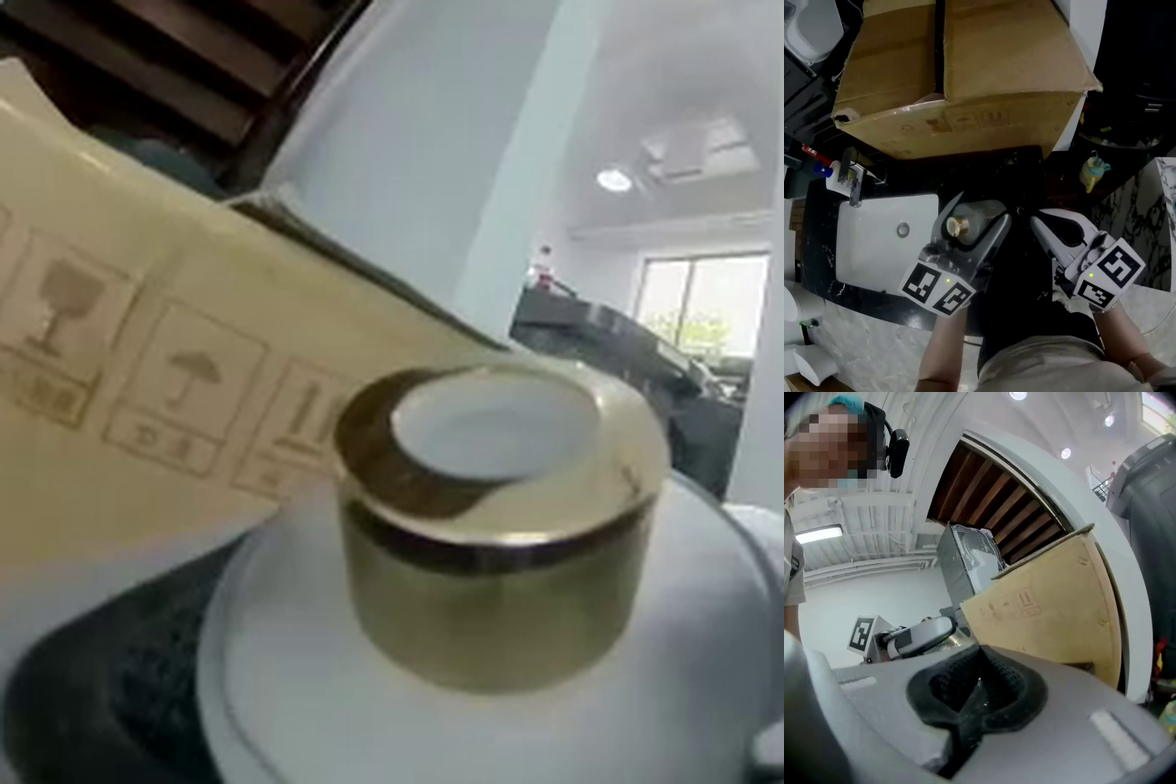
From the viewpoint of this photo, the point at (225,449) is 25.3 centimeters away.
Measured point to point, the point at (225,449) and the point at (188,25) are 197.1 centimeters apart.
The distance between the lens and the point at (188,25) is 154.4 centimeters.
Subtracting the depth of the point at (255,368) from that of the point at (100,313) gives -3.3 centimeters.
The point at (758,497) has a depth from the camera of 98.8 centimeters.
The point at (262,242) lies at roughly 23.3 centimeters from the camera.
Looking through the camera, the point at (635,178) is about 367.7 centimeters away.
